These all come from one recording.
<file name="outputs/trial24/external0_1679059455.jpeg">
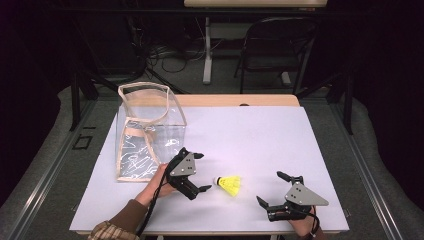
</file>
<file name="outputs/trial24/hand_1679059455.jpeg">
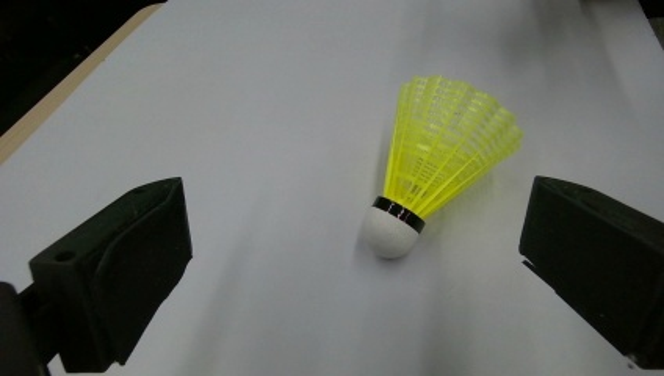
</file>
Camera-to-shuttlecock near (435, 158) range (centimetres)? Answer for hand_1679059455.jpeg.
15.1 cm.
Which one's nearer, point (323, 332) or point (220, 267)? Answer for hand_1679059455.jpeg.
Point (323, 332).
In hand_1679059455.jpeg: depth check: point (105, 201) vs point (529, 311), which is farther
Point (105, 201).
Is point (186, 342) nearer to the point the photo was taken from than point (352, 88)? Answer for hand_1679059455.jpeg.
Yes.
